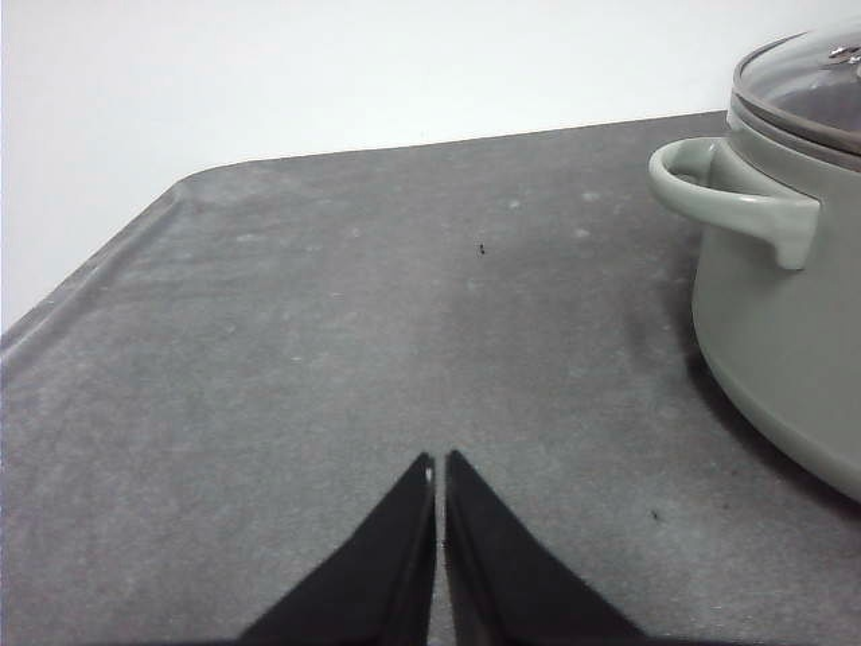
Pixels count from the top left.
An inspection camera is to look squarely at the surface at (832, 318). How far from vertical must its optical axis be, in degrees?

88 degrees

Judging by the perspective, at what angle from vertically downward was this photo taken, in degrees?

58 degrees

